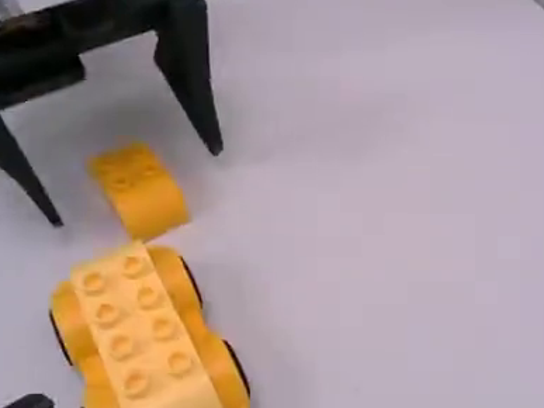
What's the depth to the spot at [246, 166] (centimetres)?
About 32.5 centimetres.
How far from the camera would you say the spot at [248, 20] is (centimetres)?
About 42.5 centimetres.
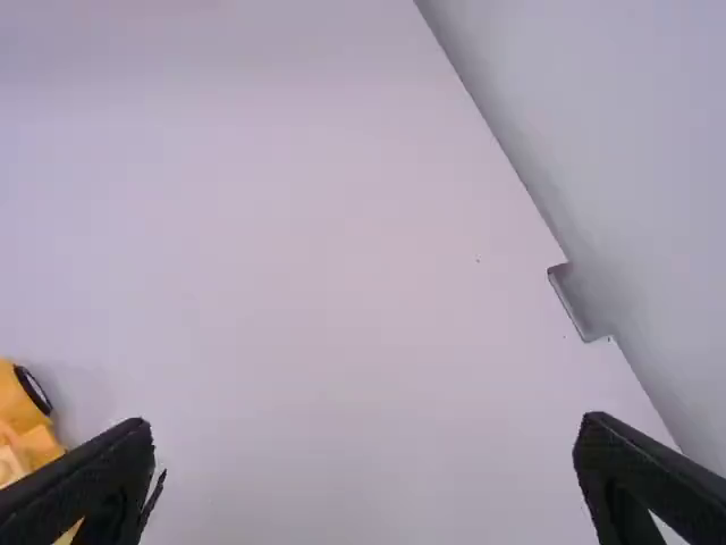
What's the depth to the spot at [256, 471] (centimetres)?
About 23.3 centimetres.
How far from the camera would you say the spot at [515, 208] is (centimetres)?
About 38.2 centimetres.
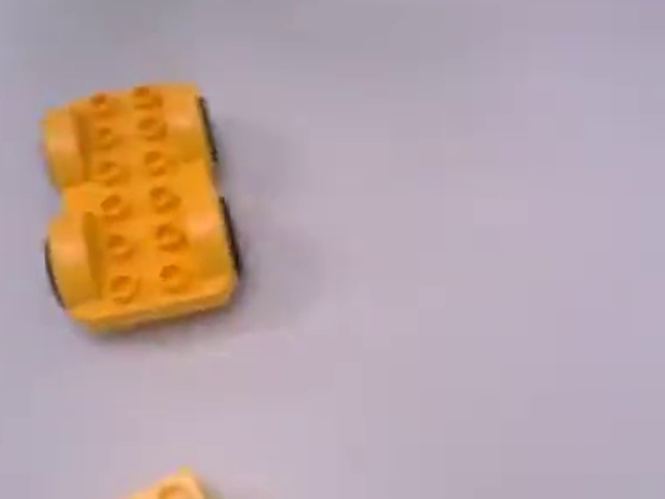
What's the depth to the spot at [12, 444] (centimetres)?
About 20.4 centimetres.
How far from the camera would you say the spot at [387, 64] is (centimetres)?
About 29.5 centimetres.
